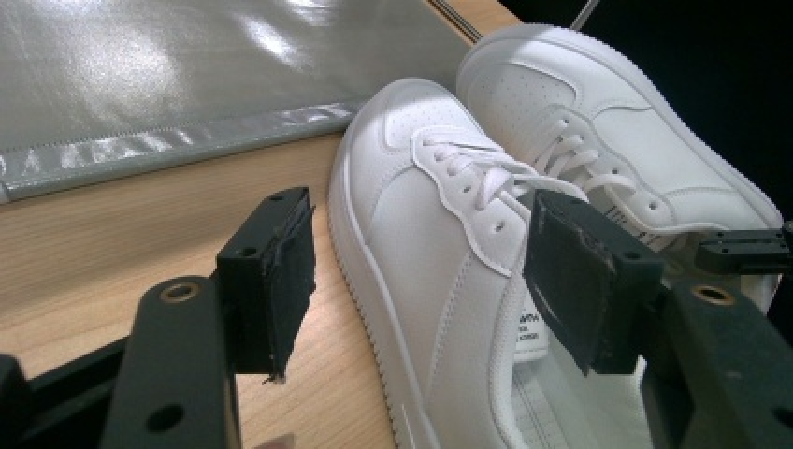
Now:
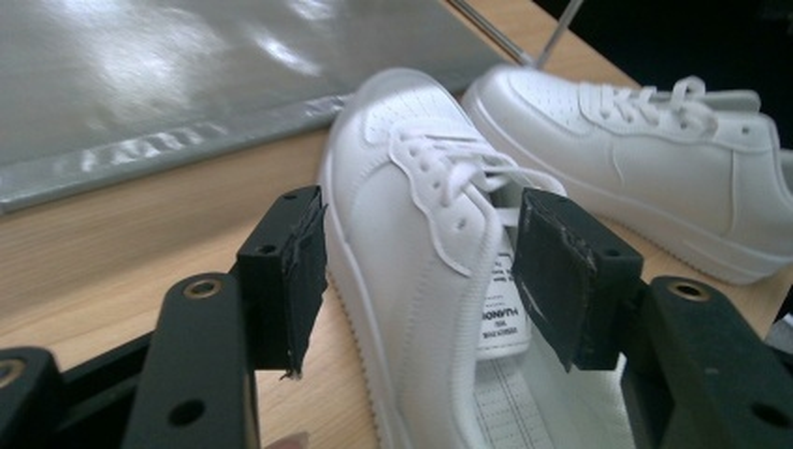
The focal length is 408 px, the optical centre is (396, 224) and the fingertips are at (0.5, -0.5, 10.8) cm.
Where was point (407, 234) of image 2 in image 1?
[438, 236]
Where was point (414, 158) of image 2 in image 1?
[439, 163]
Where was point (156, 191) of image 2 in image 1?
[168, 186]
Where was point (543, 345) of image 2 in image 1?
[559, 350]
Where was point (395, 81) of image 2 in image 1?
[410, 90]
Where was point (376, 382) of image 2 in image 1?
[398, 386]
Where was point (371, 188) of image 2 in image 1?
[394, 191]
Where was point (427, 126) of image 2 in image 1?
[448, 134]
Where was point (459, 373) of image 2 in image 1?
[499, 373]
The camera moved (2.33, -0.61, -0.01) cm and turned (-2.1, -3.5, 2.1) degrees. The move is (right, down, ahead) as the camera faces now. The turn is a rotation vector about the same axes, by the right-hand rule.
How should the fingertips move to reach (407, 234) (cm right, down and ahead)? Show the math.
In image 1: (438, 236)
Lens distortion: small
Without the rotation = (438, 236) rotated by (2.1, 3.5, -2.1) degrees = (463, 219)
Disparity in x = 463 - 407 = 56 px
Pixels from centre = 463 - 396 = 67 px
Depth = (focal length * move right - pixels from centre * move ahead) / disparity = (408 * 2.33 - 67 * (-0.01)) / 56 = (950.64 - (-0.67)) / 56 = 951.31 / 56 = 17.0 cm
Right of the camera = (x - centre x) * depth / focal length = (407 - 396) * 17.0 / 408 = 0.5 cm
Down from the camera = (y - centre y) * depth / focal length = (234 - 224) * 17.0 / 408 = 0.4 cm
Offset = (right, down, depth) - fingertips = (0.5, 0.4, 17.0) - (0.5, -0.5, 10.8) = (0.0, 0.9, 6.2) cm
Would the fingertips close on that exact spot? no
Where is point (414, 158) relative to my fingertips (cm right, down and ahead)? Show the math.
In image 1: (439, 163)
Lens distortion: small
Without the rotation = (439, 163) rotated by (2.1, 3.5, -2.1) degrees = (462, 145)
Disparity in x = 462 - 414 = 48 px
Pixels from centre = 462 - 396 = 66 px
Depth = (focal length * move right - pixels from centre * move ahead) / disparity = (408 * 2.33 - 66 * (-0.01)) / 48 = (950.64 - (-0.66)) / 48 = 951.3 / 48 = 19.8 cm
Right of the camera = (x - centre x) * depth / focal length = (414 - 396) * 19.8 / 408 = 0.9 cm
Down from the camera = (y - centre y) * depth / focal length = (158 - 224) * 19.8 / 408 = -3.2 cm
Offset = (right, down, depth) - fingertips = (0.9, -3.2, 19.8) - (0.5, -0.5, 10.8) = (0.4, -2.7, 9.0) cm
Would the fingertips close on that exact spot? no
